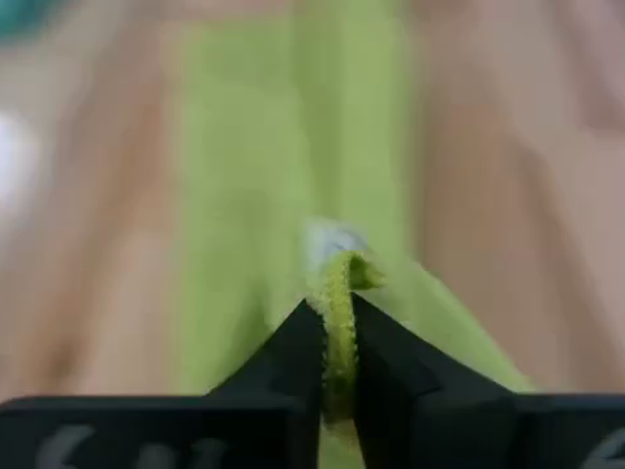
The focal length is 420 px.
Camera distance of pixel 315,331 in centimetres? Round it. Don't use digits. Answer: eight centimetres
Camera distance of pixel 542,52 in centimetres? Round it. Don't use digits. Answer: twenty-two centimetres
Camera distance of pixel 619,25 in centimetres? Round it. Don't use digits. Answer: twenty-two centimetres
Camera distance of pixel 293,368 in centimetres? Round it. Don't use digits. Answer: seven centimetres
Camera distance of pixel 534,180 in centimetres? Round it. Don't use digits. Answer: eighteen centimetres
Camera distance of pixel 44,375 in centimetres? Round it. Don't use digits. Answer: seventeen centimetres
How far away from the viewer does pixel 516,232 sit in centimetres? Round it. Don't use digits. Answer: seventeen centimetres
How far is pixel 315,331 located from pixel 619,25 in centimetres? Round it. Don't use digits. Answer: twenty-four centimetres
